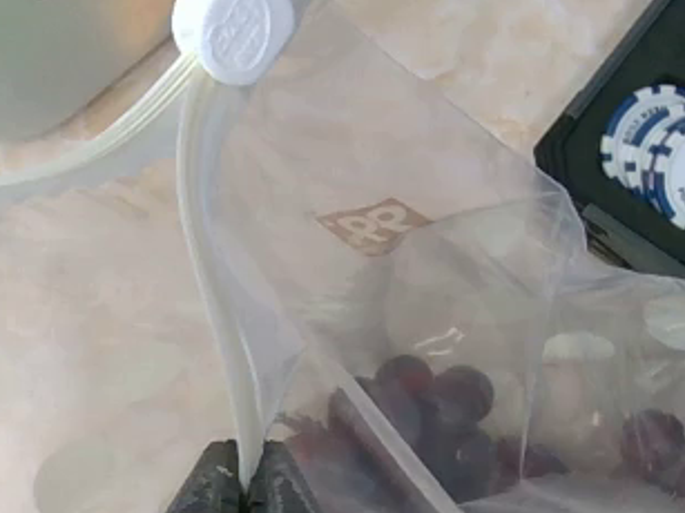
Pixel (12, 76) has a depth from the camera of 0.394 m.
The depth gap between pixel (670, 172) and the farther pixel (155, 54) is 0.132 m.
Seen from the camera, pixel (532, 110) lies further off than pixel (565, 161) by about 0.059 m.
